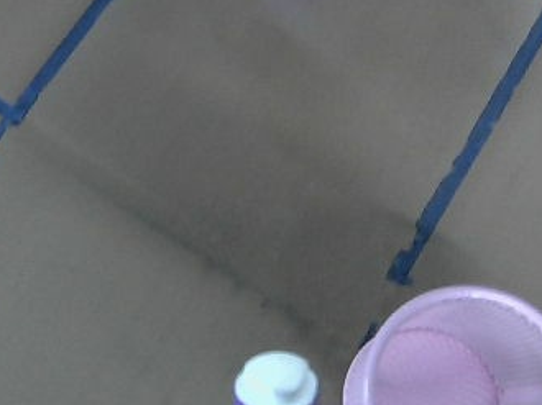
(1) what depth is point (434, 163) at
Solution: ~445 millimetres
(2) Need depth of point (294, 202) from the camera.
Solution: ~435 millimetres
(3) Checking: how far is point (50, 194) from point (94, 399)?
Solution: ~119 millimetres
